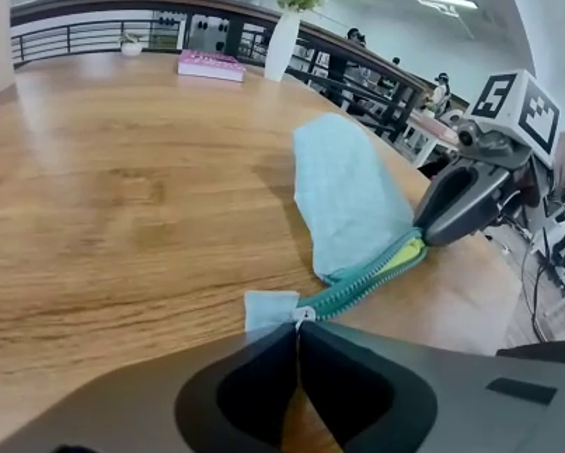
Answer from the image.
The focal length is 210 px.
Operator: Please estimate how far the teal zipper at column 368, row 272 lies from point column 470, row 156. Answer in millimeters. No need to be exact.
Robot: 186 mm
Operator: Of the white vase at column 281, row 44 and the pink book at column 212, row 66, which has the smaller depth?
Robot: the pink book
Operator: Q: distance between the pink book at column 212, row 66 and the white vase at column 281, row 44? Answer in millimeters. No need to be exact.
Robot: 236 mm
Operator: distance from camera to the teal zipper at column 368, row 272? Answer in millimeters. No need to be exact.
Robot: 144 mm
